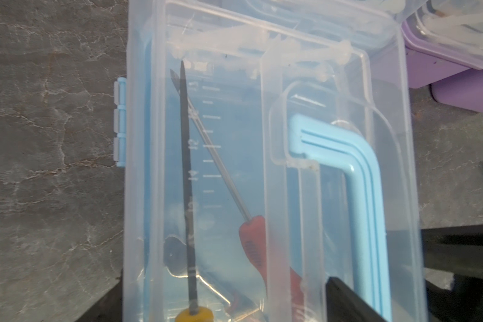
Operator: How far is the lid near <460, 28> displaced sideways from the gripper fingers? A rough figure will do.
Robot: right: 23 cm
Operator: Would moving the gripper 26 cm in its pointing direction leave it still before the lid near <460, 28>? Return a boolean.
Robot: false
